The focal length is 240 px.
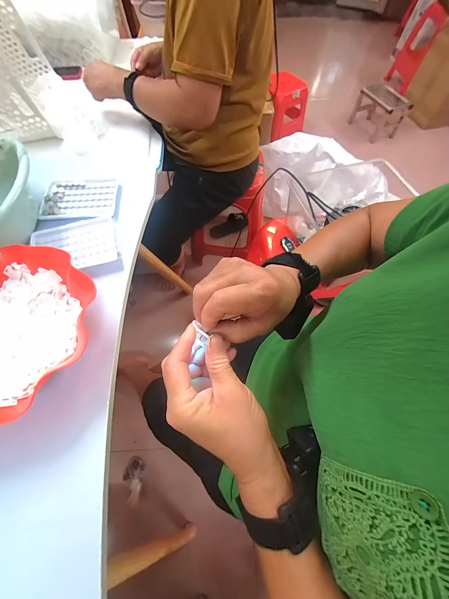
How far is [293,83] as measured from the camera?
1518mm

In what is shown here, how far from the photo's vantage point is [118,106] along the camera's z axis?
66.9 centimetres

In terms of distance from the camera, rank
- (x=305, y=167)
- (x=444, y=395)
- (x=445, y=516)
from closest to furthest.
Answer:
(x=445, y=516), (x=444, y=395), (x=305, y=167)

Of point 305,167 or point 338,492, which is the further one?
point 305,167

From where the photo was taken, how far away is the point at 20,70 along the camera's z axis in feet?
2.180

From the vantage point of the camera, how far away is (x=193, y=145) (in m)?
0.667

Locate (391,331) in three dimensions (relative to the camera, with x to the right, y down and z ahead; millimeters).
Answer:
(135, 26, 196)

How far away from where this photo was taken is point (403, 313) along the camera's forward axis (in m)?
0.193

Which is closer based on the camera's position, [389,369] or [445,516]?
[445,516]

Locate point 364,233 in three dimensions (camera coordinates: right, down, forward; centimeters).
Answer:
(18.4, -8.6, 31.6)

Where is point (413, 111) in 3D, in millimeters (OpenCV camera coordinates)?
(1481, -1470, 1896)

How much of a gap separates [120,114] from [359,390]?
83.4cm

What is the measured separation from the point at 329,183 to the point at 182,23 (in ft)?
3.090

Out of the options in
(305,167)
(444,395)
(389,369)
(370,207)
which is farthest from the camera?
(305,167)

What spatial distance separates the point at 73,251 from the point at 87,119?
0.445m

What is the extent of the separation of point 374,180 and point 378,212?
1116mm

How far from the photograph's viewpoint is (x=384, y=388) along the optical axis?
0.185 meters

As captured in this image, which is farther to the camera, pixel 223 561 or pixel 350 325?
pixel 223 561

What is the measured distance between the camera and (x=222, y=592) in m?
0.714

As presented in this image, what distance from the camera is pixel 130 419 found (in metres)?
0.895

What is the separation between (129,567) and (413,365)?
0.613 metres

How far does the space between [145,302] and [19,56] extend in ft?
2.712

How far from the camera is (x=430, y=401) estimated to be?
16.3cm
